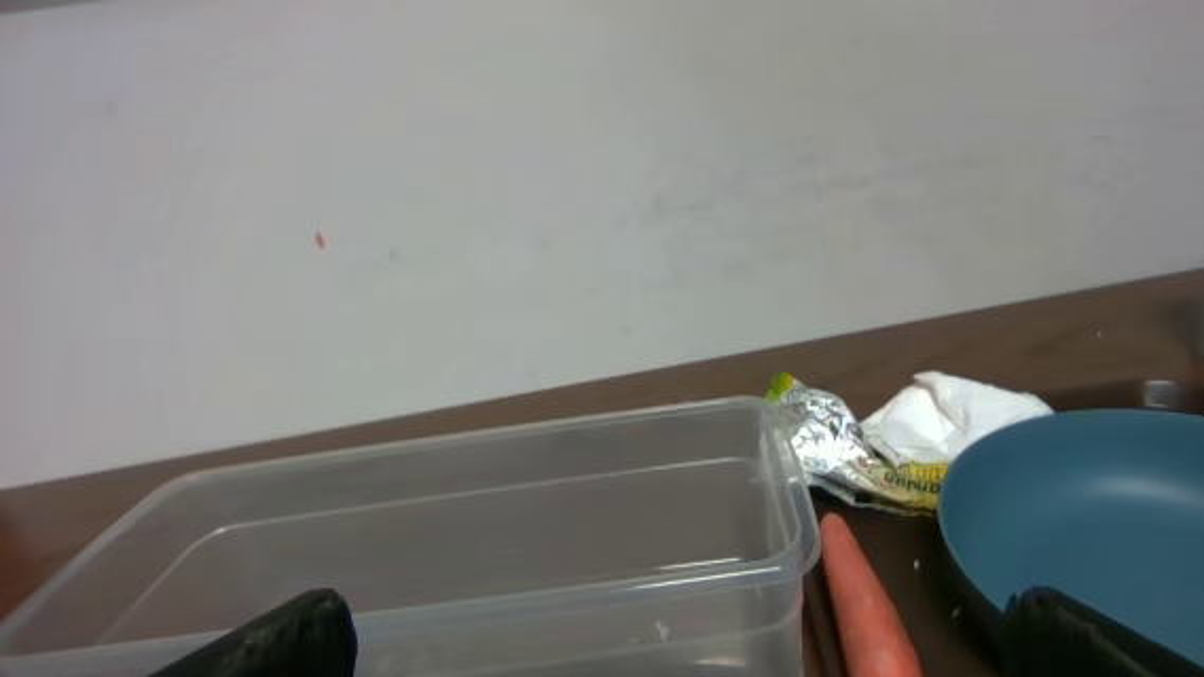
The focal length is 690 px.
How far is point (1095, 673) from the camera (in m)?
0.076
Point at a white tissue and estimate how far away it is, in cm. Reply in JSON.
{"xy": [946, 411], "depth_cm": 43.4}
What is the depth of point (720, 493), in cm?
36.2
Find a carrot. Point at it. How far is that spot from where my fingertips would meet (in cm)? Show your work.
Where the fingertips would meet: at (674, 624), depth ≈ 9.5 cm
Carrot: at (877, 646), depth ≈ 28.2 cm
Forward = object depth - fingertip depth = 28.2 - 9.5 = 18.7 cm
Right of the fingertips ≈ 8.1 cm
Down from the fingertips ≈ 7.5 cm
Distance = √(forward² + right² + down²) = √(18.7² + 8.1² + 7.5²) = 21.7 cm
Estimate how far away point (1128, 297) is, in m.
0.633
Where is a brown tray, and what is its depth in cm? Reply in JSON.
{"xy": [900, 540], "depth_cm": 37.3}
